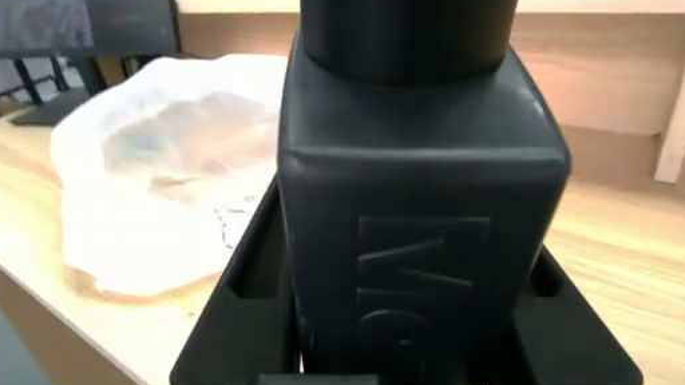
How far from the camera would you say point (246, 373) is?
[A] 4 cm
[B] 2 cm
[C] 7 cm
[D] 13 cm
=> C
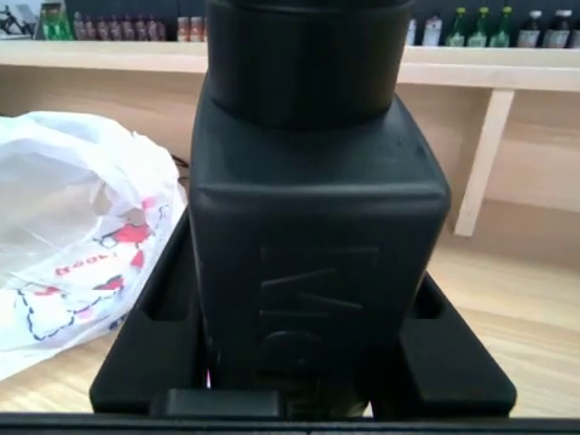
How far from the camera would you say point (308, 34) is?
[A] 5 cm
[B] 3 cm
=> A
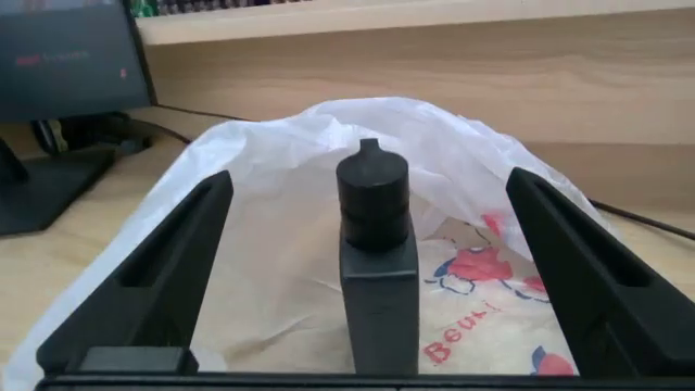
How far from the camera would you say point (393, 129) is?
[A] 14 cm
[B] 7 cm
[C] 26 cm
[D] 50 cm
=> C
